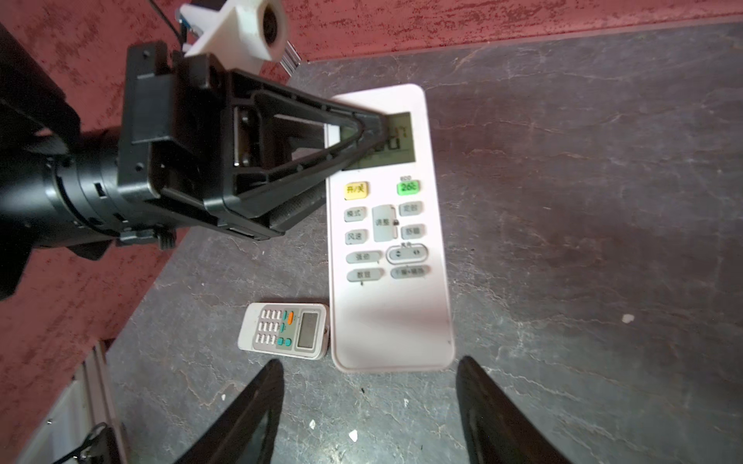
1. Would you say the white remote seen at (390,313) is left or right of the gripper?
right
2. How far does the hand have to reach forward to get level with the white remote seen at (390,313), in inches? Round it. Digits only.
1
